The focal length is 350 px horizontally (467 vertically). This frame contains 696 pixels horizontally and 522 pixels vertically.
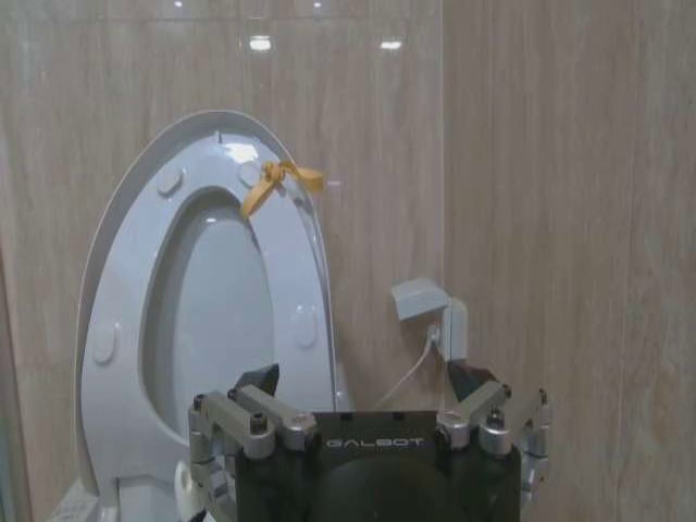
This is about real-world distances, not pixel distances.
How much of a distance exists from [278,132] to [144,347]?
49.8 centimetres

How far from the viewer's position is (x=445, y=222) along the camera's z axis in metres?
0.903

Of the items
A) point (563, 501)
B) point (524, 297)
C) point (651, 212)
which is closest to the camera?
point (651, 212)

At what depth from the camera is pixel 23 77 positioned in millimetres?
836

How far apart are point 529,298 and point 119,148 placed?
943mm

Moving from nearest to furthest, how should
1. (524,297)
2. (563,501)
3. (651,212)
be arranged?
(651,212)
(563,501)
(524,297)

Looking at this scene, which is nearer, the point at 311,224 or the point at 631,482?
the point at 631,482

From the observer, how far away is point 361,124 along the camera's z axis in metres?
0.897

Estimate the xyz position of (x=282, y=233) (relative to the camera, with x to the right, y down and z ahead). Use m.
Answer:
(-0.113, -0.039, 0.578)

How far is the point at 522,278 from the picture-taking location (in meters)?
0.547

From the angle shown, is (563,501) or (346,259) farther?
(346,259)

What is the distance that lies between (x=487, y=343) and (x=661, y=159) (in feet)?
1.297

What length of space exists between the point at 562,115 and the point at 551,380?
265 mm

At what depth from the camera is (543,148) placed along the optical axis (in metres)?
0.493

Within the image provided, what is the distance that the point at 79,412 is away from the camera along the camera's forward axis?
554 mm

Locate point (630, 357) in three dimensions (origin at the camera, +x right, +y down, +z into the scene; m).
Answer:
(0.285, 0.071, 0.354)

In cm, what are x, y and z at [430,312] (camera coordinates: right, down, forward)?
(20.6, 9.3, 91.7)

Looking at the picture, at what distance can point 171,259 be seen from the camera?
1.978 feet

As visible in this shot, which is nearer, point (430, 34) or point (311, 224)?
point (311, 224)

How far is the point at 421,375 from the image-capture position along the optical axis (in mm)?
924

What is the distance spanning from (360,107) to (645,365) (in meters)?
0.719

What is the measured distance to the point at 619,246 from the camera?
1.204ft
